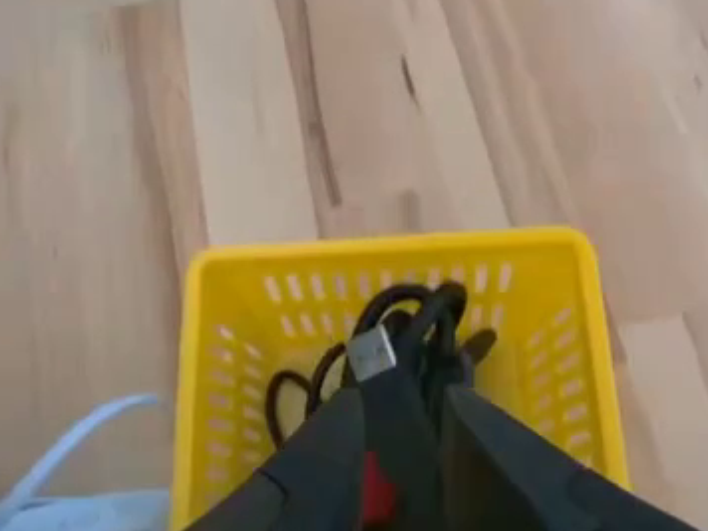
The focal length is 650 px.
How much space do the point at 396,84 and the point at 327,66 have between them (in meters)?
0.031

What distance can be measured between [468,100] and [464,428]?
19.6cm

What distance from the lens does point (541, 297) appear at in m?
0.190

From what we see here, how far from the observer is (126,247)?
0.832ft

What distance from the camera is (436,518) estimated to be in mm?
149

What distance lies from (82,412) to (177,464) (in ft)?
0.272

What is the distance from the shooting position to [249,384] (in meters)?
0.210

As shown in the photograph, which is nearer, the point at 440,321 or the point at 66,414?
the point at 440,321

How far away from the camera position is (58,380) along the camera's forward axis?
23.5 centimetres

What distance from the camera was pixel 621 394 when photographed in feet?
0.701

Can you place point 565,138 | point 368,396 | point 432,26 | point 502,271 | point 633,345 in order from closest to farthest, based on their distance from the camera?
point 368,396 → point 502,271 → point 633,345 → point 565,138 → point 432,26

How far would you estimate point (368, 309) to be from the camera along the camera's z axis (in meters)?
0.188

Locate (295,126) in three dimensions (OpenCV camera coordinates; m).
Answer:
(-0.024, -0.056, 0.267)

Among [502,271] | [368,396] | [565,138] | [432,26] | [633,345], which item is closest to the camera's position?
[368,396]

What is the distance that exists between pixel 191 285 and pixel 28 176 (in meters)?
0.133

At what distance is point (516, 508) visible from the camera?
73mm

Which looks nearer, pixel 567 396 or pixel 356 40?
pixel 567 396

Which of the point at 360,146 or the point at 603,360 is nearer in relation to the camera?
the point at 603,360

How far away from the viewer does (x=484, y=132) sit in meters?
0.257

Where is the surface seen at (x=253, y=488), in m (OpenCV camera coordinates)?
(-0.011, 0.024, 0.068)

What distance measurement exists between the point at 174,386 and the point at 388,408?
0.102 meters

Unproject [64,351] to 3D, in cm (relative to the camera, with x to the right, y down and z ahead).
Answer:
(-10.9, 3.2, 24.0)

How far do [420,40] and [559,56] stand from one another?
0.186 feet
